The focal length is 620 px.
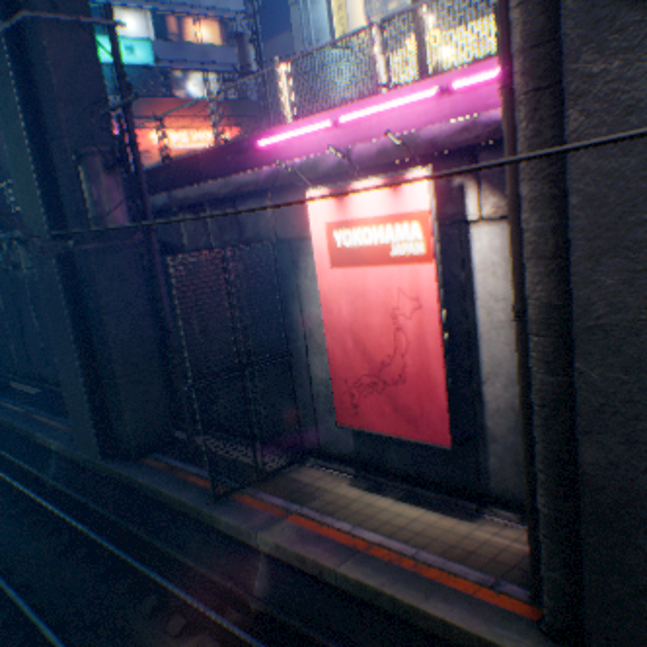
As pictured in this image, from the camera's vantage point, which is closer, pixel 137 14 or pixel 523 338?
pixel 523 338

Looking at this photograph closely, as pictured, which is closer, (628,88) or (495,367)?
(628,88)

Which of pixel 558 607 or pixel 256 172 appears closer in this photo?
pixel 558 607

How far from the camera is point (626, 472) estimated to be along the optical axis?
19.1 ft

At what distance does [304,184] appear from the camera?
39.5 ft

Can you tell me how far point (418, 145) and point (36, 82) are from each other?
30.8ft

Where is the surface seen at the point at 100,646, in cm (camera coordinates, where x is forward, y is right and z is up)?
(1004, -377, -545)

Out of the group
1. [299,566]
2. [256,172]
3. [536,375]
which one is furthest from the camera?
[256,172]

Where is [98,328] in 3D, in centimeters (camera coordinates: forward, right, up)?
(1490, -542, -16)

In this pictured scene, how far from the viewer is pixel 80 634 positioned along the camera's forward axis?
410 inches

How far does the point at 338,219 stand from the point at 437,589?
6048 mm

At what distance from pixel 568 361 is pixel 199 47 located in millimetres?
36200

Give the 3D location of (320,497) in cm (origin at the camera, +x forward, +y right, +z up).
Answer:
(1181, -7, -340)

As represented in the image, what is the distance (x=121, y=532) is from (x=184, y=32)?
3167 centimetres

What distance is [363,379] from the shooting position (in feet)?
36.3

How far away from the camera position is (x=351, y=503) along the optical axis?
11.4 meters

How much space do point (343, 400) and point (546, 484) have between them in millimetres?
5089

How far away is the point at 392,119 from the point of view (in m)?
10.7

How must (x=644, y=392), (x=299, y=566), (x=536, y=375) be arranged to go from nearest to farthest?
(x=644, y=392) < (x=536, y=375) < (x=299, y=566)

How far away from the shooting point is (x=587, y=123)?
5.52m

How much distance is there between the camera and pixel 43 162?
47.8 feet

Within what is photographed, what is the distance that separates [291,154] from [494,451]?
6.89 metres

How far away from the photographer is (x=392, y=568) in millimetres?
9140
